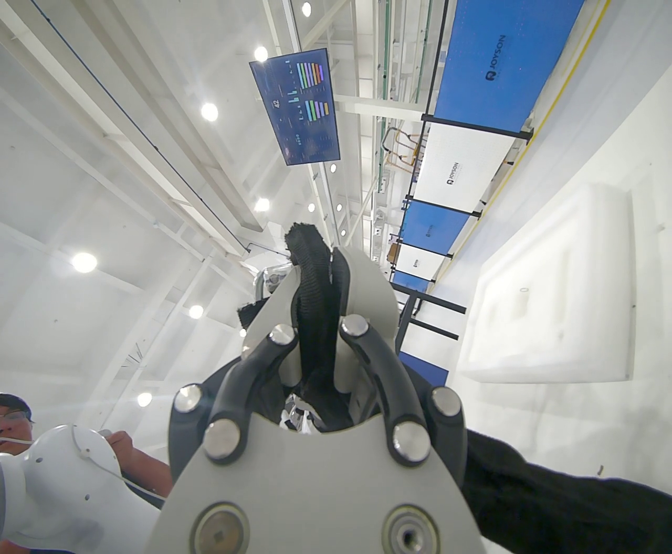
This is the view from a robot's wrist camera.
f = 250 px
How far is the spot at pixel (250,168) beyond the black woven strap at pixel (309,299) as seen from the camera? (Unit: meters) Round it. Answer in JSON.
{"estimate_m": 4.4}

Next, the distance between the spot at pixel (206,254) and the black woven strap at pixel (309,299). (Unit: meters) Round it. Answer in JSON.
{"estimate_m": 5.2}

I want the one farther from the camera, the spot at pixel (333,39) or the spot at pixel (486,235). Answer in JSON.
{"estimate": "spot at pixel (333,39)"}

